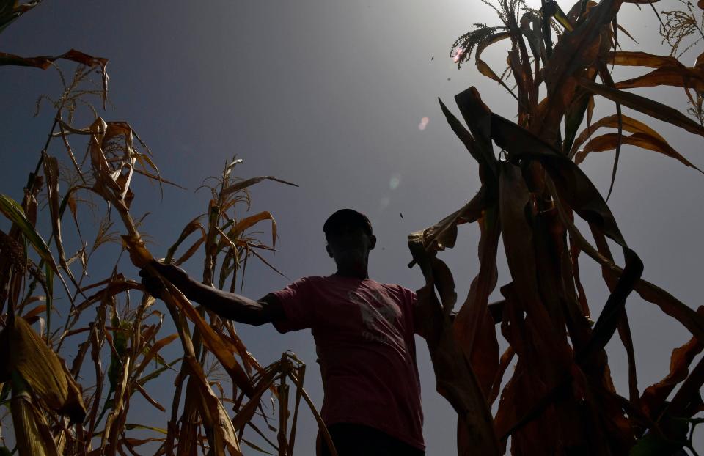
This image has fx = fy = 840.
(1) Longest side of the pink t-shirt at 361,350 — how long?
Solution: ~0.72 meters
(2) Pick the nearer of the baseball cap at 347,220 and the pink t-shirt at 361,350.
Solution: The pink t-shirt
